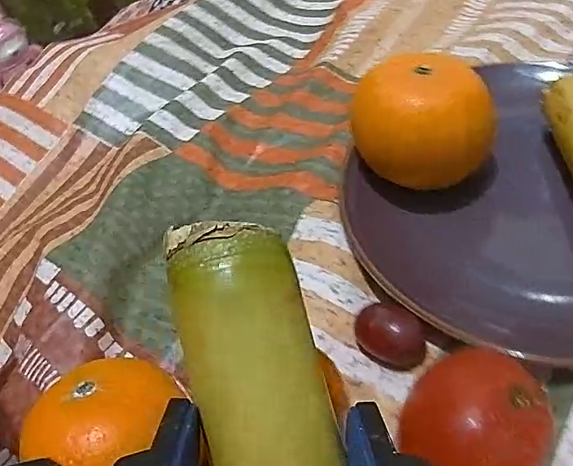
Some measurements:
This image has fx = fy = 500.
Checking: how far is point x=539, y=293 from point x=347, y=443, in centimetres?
~11.4 cm
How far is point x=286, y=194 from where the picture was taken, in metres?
~0.243 m
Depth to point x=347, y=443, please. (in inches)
~4.0 in
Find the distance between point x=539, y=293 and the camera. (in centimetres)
~17.5 cm
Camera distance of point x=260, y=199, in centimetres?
~25.2 cm
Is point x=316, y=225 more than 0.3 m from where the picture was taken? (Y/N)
N
